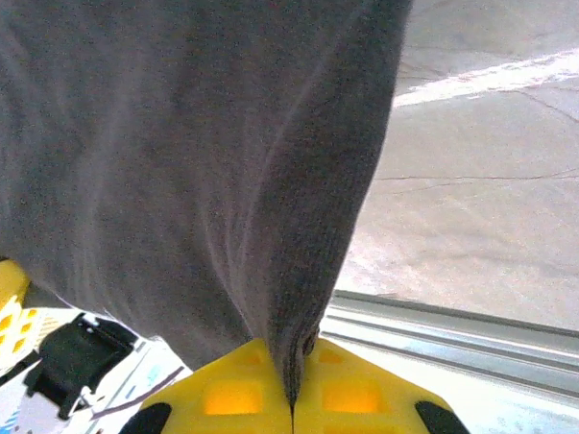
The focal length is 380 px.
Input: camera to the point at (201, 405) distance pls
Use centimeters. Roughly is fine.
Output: roughly 6 centimeters
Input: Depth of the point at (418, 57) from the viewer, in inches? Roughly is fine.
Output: roughly 5 inches
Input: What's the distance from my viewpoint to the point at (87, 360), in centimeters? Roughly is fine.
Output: roughly 40 centimeters
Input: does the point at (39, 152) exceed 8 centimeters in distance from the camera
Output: yes
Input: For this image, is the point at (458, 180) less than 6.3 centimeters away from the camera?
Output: no
